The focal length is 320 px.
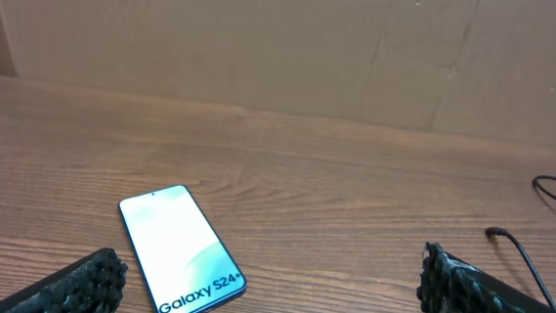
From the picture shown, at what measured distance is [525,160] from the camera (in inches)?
22.49

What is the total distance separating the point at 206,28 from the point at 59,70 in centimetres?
30.3

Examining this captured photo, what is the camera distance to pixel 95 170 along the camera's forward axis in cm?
39.1

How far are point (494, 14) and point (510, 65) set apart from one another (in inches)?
4.01

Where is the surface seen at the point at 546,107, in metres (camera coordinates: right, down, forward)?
(0.519, -0.095, 0.610)

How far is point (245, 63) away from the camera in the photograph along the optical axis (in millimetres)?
583

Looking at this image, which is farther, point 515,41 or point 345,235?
point 515,41

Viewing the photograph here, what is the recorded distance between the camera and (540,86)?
59.1 cm

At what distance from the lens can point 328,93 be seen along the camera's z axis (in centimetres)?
60.8

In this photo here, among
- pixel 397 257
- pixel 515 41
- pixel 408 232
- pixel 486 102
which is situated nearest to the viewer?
pixel 397 257

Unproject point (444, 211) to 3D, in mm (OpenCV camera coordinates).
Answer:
(214, 71, 410)

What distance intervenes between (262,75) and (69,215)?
15.35 inches

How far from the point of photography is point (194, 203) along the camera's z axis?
0.349 m

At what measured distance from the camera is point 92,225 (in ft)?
1.039

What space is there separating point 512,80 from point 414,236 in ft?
1.403

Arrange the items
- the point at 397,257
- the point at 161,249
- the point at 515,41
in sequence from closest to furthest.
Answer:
the point at 161,249, the point at 397,257, the point at 515,41

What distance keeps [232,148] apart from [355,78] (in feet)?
0.905

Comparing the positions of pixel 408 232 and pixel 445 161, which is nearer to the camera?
pixel 408 232

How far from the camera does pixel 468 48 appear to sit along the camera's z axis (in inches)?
22.08

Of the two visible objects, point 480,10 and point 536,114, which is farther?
point 536,114

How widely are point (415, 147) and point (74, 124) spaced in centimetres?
56.2

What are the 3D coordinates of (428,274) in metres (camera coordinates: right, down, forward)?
(0.046, 0.036, 0.098)

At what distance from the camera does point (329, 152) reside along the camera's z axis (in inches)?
20.01
